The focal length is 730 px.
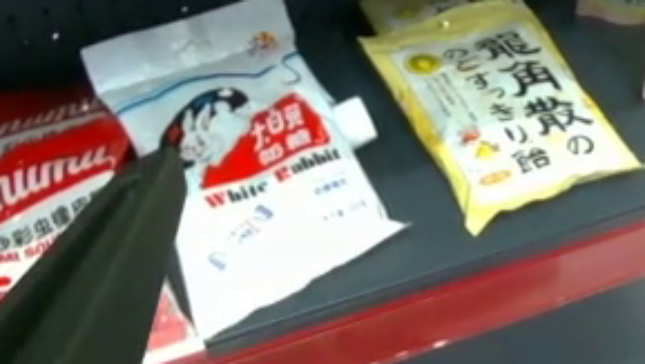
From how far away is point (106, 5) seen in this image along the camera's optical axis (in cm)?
56.8

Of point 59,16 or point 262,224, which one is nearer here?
point 262,224

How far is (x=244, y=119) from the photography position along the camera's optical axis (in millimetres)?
473

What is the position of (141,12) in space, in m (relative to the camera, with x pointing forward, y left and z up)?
(0.579, 0.134, 0.127)

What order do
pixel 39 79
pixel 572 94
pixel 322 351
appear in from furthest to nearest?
pixel 39 79 → pixel 572 94 → pixel 322 351

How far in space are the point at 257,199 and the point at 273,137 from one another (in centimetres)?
4.5

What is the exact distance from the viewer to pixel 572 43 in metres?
0.571

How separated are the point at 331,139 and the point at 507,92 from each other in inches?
5.12

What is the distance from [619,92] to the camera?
1.736 feet

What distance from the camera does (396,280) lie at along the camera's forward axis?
17.02 inches

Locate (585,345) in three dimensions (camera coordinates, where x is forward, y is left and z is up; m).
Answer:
(0.799, -0.301, -0.187)

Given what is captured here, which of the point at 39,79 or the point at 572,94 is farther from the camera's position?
the point at 39,79

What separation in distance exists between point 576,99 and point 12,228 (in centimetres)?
36.7

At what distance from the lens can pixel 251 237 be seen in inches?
17.00

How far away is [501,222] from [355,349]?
121 millimetres

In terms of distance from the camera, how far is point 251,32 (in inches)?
20.59

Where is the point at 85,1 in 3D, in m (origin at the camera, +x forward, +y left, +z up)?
(0.561, 0.169, 0.130)

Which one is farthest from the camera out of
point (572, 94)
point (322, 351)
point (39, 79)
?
point (39, 79)

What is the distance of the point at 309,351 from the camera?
423 mm

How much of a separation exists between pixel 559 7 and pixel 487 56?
128mm

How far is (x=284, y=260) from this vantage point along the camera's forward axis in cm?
42.9

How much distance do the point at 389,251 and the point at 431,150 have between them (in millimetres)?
82
